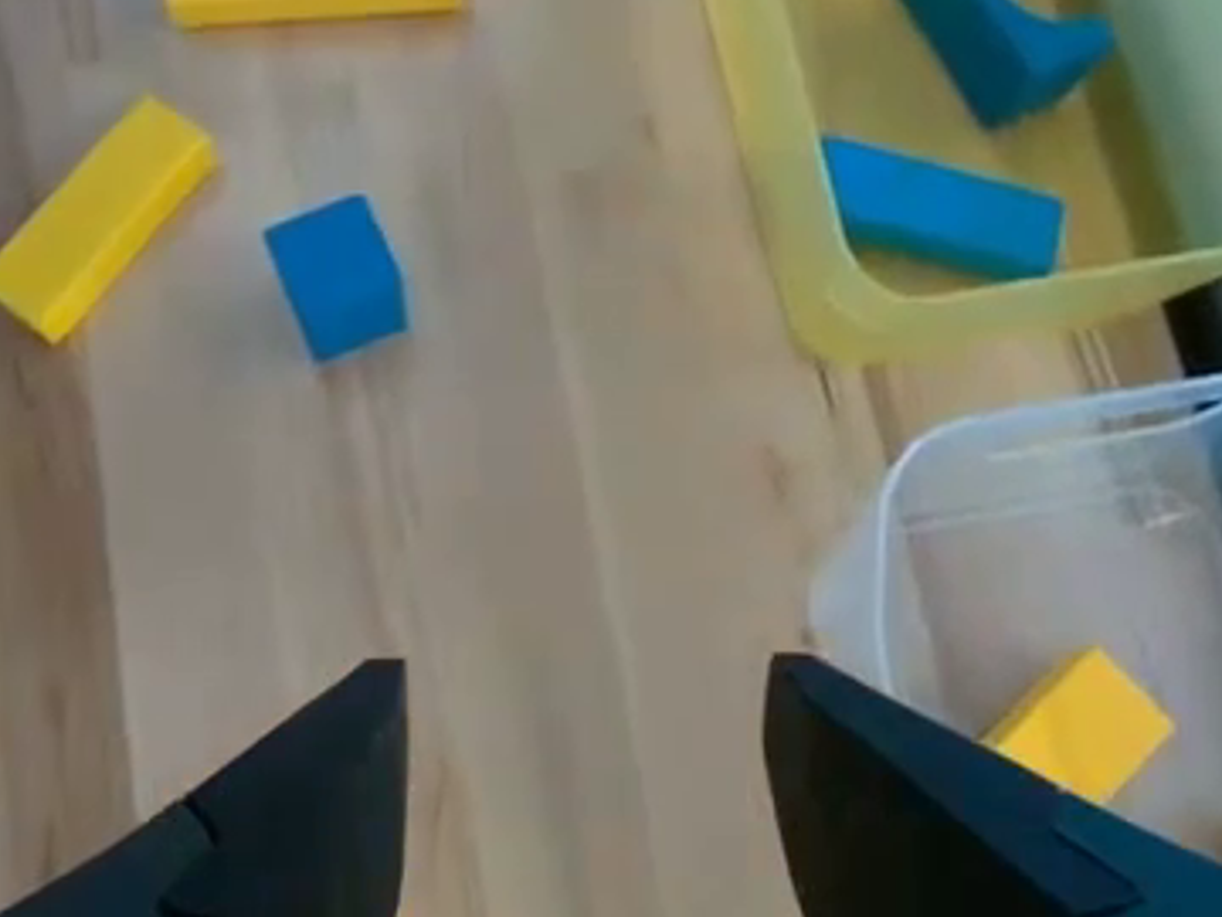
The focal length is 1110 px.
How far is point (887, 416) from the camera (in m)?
0.33
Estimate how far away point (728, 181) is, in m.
0.34
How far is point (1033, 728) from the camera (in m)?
0.29
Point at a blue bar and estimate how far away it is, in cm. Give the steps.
Location: (935, 205)
Endpoints: (925, 264), (950, 169)
Apparent span = sqrt((950 - 925)**2 + (264 - 169)**2) = 98 px
Actual span ~ 2.8 cm
Distance from the camera = focal length * actual span / apparent span = 1110 * 2.8 / 98 = 31.7 cm
